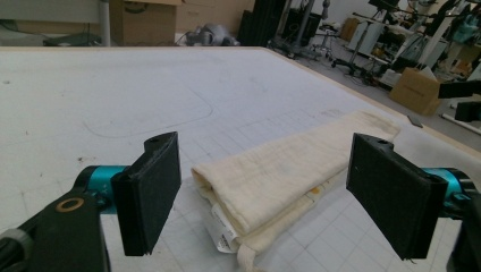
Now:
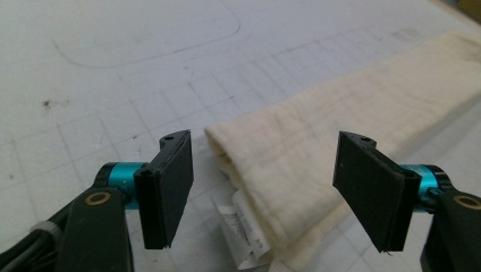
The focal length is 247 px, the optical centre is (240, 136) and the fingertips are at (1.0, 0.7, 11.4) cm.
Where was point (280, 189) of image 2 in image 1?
[243, 201]
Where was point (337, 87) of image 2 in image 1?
[280, 143]
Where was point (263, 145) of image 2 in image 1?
[231, 176]
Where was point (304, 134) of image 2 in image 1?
[258, 171]
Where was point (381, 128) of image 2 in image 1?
[311, 166]
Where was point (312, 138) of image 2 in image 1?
[264, 174]
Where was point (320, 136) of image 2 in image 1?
[270, 173]
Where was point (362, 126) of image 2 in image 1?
[298, 166]
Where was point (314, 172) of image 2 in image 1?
[266, 193]
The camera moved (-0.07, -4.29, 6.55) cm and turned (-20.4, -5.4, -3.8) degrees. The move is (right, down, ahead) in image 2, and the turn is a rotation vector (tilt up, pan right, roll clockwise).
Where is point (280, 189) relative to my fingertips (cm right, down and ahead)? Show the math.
Same point in image 1: (243, 201)
Lens distortion: small
Corrected for the turn = (243, 201) rotated by (20.4, 5.4, 3.8) degrees = (265, 112)
Parallax in y = 112 - 189 = -77 px
Pixels from centre = 112 - 136 = -24 px
Depth = (focal length * move down - pixels from centre * move ahead) / parallax = (247 * (-4.29) - (-24) * 6.55) / (-77) = (-1059.63 - (-157.2)) / (-77) = -902.43 / (-77) = 11.7 cm
Right of the camera = (x - centre x) * depth / focal length = (280 - 240) * 11.7 / 247 = 1.9 cm
Down from the camera = (y - centre y) * depth / focal length = (189 - 136) * 11.7 / 247 = 2.5 cm
Offset = (right, down, depth) - fingertips = (1.9, 2.5, 11.7) - (1.0, 0.7, 11.4) = (0.9, 1.8, 0.3) cm
If I closed now, would that point be between the fingertips? no
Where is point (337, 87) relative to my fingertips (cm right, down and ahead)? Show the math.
Same point in image 1: (280, 143)
Lens distortion: small
Corrected for the turn = (280, 143) rotated by (20.4, 5.4, 3.8) degrees = (310, 55)
Parallax in y = 55 - 87 = -32 px
Pixels from centre = 55 - 136 = -81 px
Depth = (focal length * move down - pixels from centre * move ahead) / parallax = (247 * (-4.29) - (-81) * 6.55) / (-32) = (-1059.63 - (-530.55)) / (-32) = -529.08 / (-32) = 16.5 cm
Right of the camera = (x - centre x) * depth / focal length = (337 - 240) * 16.5 / 247 = 6.5 cm
Down from the camera = (y - centre y) * depth / focal length = (87 - 136) * 16.5 / 247 = -3.3 cm
Offset = (right, down, depth) - fingertips = (6.5, -3.3, 16.5) - (1.0, 0.7, 11.4) = (5.5, -4.0, 5.1) cm
If I closed now, would that point be between the fingertips? no
